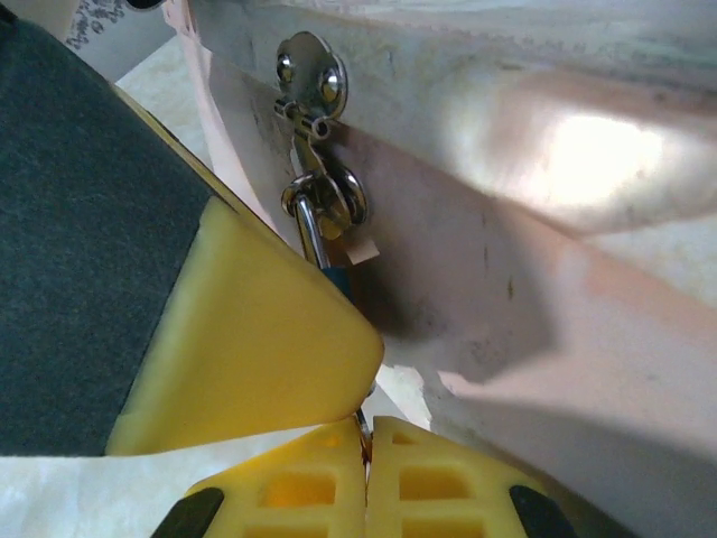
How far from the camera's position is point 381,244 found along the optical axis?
0.280 ft

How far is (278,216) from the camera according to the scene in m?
0.13

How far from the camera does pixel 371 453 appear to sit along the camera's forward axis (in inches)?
2.95

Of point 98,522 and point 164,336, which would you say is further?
point 98,522

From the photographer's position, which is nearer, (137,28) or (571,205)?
(571,205)

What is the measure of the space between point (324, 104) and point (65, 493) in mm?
242

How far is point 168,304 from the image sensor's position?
0.177 ft

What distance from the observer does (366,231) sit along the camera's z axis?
8.7 centimetres

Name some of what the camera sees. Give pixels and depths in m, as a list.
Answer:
- key (364, 421): 0.086 m

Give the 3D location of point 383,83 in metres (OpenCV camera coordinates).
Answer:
(0.004, -0.027, 0.063)

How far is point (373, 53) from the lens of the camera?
62mm

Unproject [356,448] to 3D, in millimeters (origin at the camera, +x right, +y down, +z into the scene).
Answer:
(0, 30, 76)

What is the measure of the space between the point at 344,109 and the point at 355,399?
0.05 m

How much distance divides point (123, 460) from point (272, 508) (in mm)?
197

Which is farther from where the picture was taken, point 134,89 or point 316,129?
point 134,89

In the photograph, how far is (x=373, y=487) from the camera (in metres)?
0.06

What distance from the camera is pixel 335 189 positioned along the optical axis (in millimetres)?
89

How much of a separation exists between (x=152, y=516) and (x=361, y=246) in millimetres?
178
